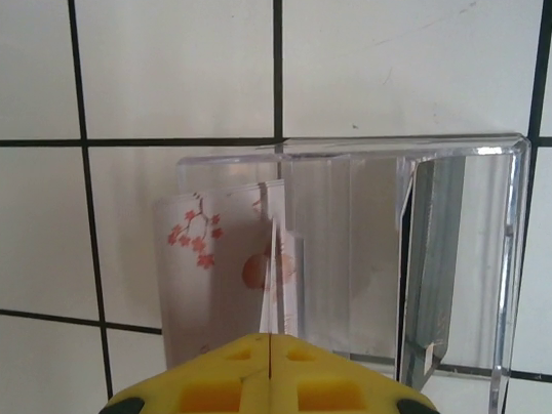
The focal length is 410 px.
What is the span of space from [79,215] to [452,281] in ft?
0.605

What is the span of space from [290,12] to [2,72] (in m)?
0.152

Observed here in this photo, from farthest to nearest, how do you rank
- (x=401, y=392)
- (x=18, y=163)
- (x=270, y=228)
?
(x=18, y=163) → (x=270, y=228) → (x=401, y=392)

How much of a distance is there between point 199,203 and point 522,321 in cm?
14.4

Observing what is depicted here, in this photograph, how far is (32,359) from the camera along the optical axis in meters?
0.238

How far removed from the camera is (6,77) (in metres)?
0.203

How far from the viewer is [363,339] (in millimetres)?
189

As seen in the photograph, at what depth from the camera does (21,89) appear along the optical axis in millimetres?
203

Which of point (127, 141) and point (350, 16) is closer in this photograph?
point (350, 16)

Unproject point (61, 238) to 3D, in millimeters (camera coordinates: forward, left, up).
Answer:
(215, 117, -17)

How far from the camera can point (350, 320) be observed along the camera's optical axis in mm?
188

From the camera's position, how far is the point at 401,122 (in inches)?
6.60

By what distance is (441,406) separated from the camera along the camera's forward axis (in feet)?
0.615

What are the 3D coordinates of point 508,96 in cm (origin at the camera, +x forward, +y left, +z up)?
(15.8, -8.9, 4.2)

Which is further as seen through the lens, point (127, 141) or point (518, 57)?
point (127, 141)

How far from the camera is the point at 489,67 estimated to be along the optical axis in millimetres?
157

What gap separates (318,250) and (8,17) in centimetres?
19.1
